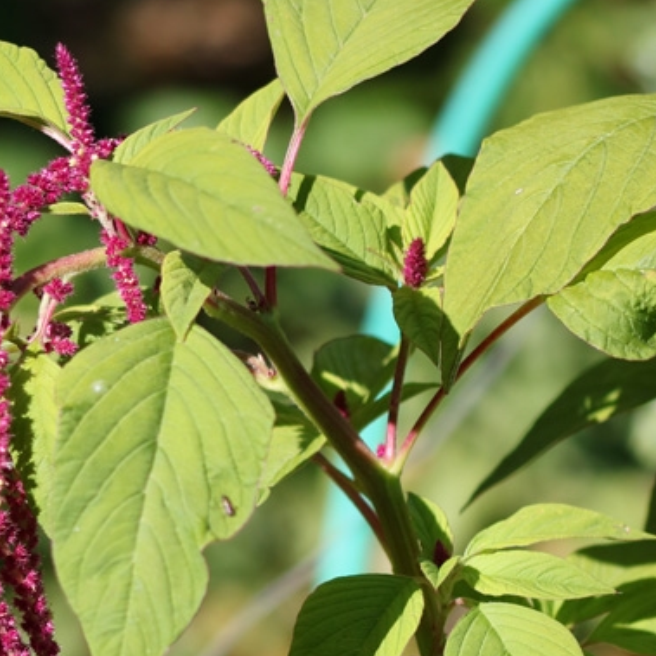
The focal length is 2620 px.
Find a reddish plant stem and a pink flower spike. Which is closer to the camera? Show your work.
Reddish plant stem: pixel (464, 369), depth ~ 85.6 cm
Pink flower spike: pixel (77, 109), depth ~ 76.2 cm
Comparison: 76.2 < 85.6
Closer: pink flower spike
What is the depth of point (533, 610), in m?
0.816
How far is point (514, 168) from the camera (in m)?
0.787
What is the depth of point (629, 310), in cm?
79.0
